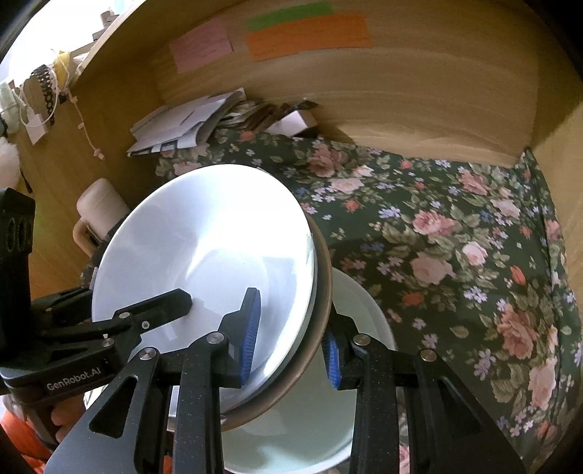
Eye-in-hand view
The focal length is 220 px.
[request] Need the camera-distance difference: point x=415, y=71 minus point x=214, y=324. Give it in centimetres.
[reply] 9.9 centimeters.
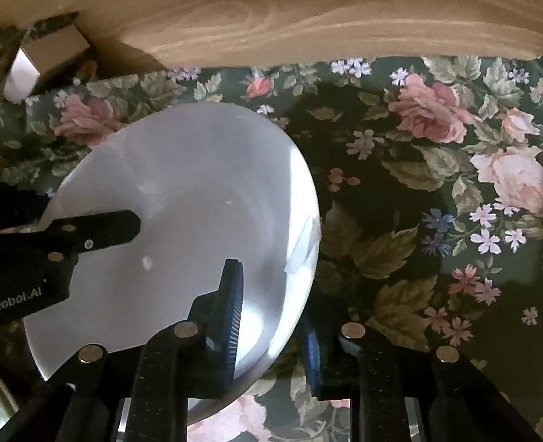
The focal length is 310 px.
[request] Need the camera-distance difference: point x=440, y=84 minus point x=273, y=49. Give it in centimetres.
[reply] -3.2 centimeters.
